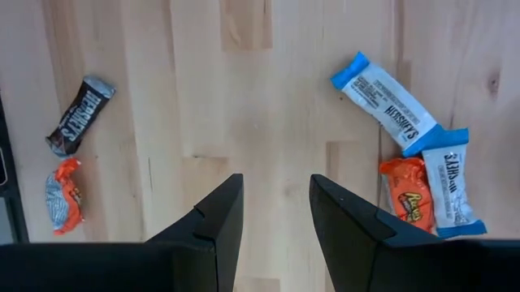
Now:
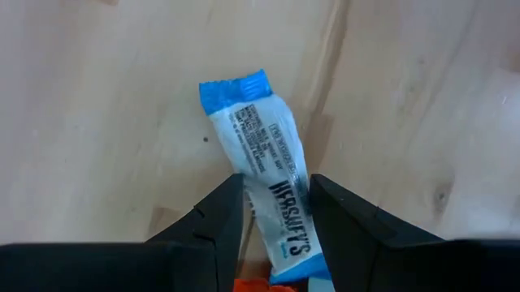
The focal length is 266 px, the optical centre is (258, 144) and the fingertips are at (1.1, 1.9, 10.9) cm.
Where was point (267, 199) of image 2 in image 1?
[385, 117]
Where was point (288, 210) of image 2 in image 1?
[398, 118]
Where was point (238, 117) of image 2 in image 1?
[355, 84]
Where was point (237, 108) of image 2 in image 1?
[353, 80]
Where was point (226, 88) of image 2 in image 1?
[344, 73]
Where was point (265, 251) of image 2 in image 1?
[394, 141]
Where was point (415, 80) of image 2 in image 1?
[457, 18]
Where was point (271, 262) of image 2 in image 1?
[400, 145]
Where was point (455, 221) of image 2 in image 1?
[507, 97]
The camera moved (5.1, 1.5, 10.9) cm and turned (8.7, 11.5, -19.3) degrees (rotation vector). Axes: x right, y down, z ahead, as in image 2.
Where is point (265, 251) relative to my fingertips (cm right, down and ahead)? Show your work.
Match in image 1: (394, 141)
Lens distortion: small
Corrected for the turn = (394, 141) rotated by (-8.7, -11.5, 19.3) degrees = (322, 214)
Shift in x = 322 - 265 = 57 px
Pixels from centre = 322 - 258 = 64 px
Depth = (focal length * move right - pixels from centre * move ahead) / shift = (266 * 5.1 - 64 * 10.9) / 57 = (1356.6 - 697.6) / 57 = 659 / 57 = 11.6 cm
Right of the camera = (x - centre x) * depth / focal length = (265 - 258) * 11.6 / 266 = 0.3 cm
Down from the camera = (y - centre y) * depth / focal length = (251 - 144) * 11.6 / 266 = 4.7 cm
Offset = (right, down, depth) - fingertips = (0.3, 4.7, 11.6) - (1.1, 1.9, 10.9) = (-0.8, 2.8, 0.7) cm
Between the fingers? no
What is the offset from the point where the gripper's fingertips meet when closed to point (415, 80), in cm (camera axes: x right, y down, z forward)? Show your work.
Match in image 1: (457, 18)
Lens distortion: small
Corrected for the turn = (457, 18) rotated by (-8.7, -11.5, 19.3) degrees = (397, 128)
Shift in y = 128 - 80 = 48 px
Pixels from centre = 128 - 144 = -16 px
Depth = (focal length * move down - pixels from centre * move ahead) / shift = (266 * 1.5 - (-16) * 10.9) / 48 = (399 - (-174.4)) / 48 = 573.4 / 48 = 11.9 cm
Right of the camera = (x - centre x) * depth / focal length = (415 - 258) * 11.9 / 266 = 7.0 cm
Down from the camera = (y - centre y) * depth / focal length = (80 - 144) * 11.9 / 266 = -2.9 cm
Offset = (right, down, depth) - fingertips = (7.0, -2.9, 11.9) - (1.1, 1.9, 10.9) = (5.9, -4.8, 1.0) cm
Between the fingers? no
